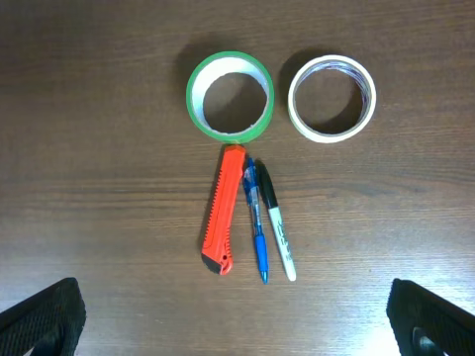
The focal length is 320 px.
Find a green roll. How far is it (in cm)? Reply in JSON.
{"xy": [225, 63], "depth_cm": 34.3}
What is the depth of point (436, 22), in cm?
35.2
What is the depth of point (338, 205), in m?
0.366
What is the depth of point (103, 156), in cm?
39.4
